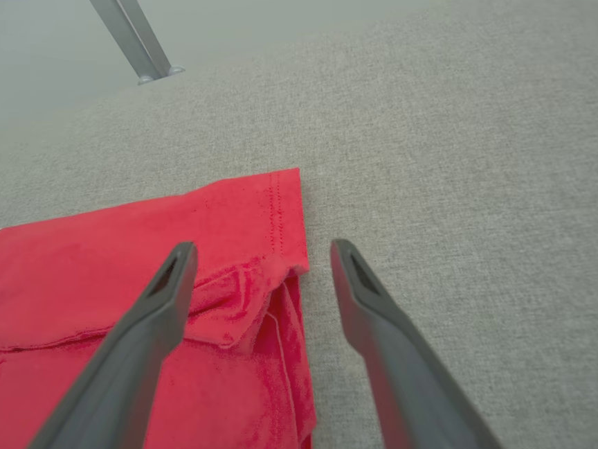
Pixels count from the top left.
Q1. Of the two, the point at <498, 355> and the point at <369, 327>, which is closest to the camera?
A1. the point at <369, 327>

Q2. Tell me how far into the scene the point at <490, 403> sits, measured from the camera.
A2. approximately 5.5 inches

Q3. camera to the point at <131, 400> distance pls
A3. approximately 2.4 inches

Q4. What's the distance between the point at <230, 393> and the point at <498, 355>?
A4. approximately 4.4 inches

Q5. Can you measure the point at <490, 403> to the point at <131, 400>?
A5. approximately 5.4 inches

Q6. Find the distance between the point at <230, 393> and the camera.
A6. approximately 5.7 inches

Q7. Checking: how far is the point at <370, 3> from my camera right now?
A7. approximately 23.4 inches

